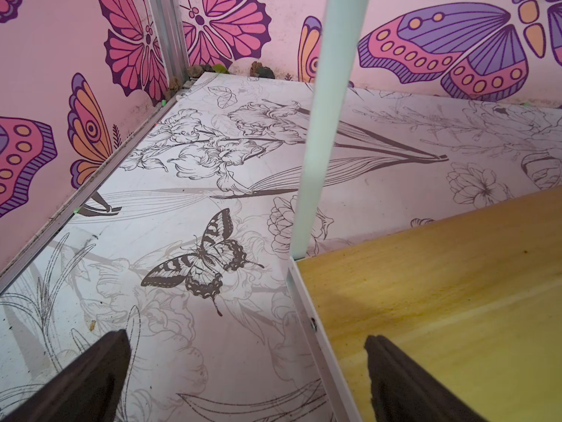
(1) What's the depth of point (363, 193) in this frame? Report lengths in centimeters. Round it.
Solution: approx. 25 cm
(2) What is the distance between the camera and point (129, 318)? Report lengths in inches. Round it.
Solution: approx. 6 in
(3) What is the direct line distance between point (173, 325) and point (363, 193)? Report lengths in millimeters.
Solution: approx. 193 mm
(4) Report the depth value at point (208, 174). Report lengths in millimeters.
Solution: approx. 253 mm
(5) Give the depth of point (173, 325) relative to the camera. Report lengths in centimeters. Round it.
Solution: approx. 16 cm
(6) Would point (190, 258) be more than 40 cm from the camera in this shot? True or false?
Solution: false
